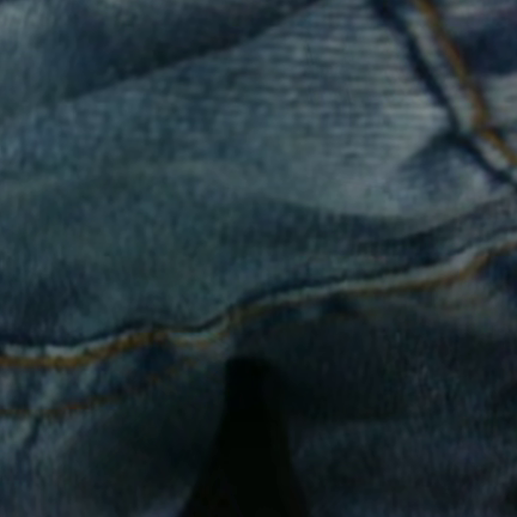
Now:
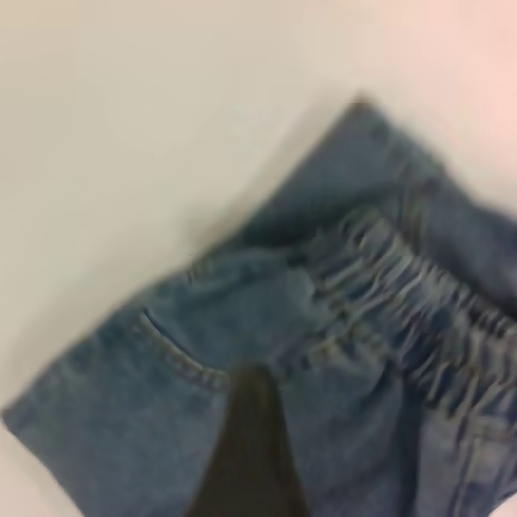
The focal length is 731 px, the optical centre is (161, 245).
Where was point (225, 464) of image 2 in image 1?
on the gripper
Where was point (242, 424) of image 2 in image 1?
on the gripper
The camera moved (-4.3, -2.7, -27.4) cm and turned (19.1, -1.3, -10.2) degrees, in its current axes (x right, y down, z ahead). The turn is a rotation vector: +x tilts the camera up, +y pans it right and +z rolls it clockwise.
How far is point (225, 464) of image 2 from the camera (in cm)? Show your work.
In image 1: it moves with the camera, so can't triangulate
Depth by eye ~ 9.6 cm
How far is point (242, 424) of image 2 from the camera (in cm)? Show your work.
In image 1: it moves with the camera, so can't triangulate
Depth by eye ~ 10.6 cm
